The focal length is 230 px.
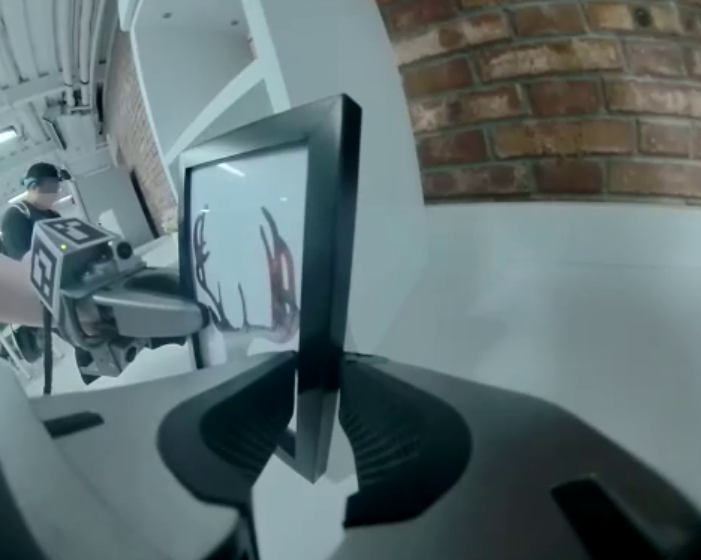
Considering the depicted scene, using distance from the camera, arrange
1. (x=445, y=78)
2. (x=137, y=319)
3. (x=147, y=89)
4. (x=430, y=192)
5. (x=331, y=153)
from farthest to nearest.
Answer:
1. (x=430, y=192)
2. (x=445, y=78)
3. (x=147, y=89)
4. (x=137, y=319)
5. (x=331, y=153)

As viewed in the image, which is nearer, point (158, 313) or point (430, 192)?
point (158, 313)

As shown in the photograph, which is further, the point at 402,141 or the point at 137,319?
the point at 402,141

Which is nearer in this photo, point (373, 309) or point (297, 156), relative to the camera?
point (297, 156)

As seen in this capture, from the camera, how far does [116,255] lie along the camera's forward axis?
5.61 inches

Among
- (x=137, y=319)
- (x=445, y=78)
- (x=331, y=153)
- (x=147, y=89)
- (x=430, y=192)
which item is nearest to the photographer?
(x=331, y=153)

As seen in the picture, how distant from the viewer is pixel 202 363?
0.161 metres

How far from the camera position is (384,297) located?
222 millimetres

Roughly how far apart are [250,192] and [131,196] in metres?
2.458

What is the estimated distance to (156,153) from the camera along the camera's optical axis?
91.6cm

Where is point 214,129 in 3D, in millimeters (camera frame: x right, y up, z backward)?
(-128, 143, -162)

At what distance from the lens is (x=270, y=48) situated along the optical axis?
0.083 metres

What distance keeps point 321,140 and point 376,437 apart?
0.411ft

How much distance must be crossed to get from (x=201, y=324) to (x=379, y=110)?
24.9cm

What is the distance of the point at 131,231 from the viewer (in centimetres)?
145.5

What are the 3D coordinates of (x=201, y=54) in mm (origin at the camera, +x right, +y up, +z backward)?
(-239, 372, -210)

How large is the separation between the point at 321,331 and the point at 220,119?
0.192m

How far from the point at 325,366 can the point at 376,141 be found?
18.6cm

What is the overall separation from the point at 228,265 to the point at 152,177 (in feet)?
6.036

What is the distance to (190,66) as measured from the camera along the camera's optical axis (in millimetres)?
206

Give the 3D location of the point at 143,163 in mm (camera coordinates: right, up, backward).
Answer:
(-1583, 850, -1145)

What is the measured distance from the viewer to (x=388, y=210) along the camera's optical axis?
0.213 m

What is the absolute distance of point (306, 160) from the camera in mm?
91
